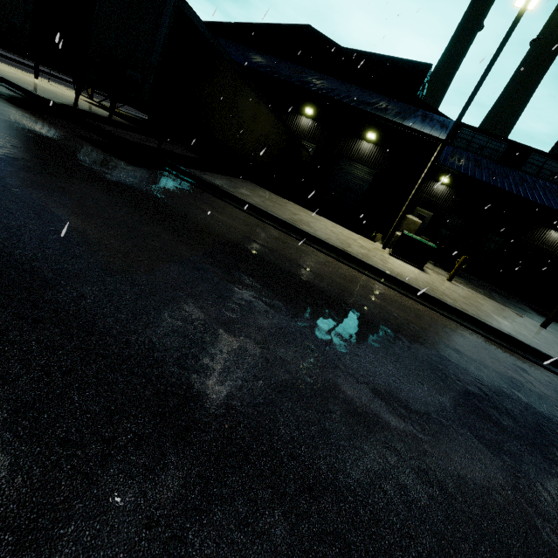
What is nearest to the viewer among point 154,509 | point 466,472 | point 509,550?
point 154,509

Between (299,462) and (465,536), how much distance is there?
141cm

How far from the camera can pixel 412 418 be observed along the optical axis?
10.5 feet

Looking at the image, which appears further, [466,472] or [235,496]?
[466,472]

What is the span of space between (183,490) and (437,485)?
7.28 ft

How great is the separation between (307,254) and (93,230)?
4987 millimetres

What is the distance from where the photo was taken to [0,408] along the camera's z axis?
170cm

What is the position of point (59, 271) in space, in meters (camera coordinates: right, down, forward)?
(-2.36, -0.08, 3.02)

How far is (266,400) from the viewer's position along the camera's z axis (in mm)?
2580

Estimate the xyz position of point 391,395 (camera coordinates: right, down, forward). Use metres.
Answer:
(1.38, 1.43, 3.43)

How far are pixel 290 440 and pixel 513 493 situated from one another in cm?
242

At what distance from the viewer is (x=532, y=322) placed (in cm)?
1097

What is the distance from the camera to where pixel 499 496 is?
2.68 meters

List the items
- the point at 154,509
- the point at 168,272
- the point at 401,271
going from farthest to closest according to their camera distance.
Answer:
the point at 401,271
the point at 168,272
the point at 154,509

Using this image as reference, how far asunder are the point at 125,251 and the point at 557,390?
8.83 metres

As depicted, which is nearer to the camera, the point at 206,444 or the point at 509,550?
the point at 206,444

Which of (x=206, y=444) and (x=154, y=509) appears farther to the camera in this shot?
(x=206, y=444)

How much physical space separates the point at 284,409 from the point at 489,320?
8.24 meters

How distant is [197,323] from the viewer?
3.16 meters

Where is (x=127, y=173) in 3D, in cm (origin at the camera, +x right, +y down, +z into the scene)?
(-414, -287, 761)

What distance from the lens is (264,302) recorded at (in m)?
4.22

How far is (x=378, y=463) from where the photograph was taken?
2.46 m

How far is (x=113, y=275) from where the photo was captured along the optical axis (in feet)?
10.9
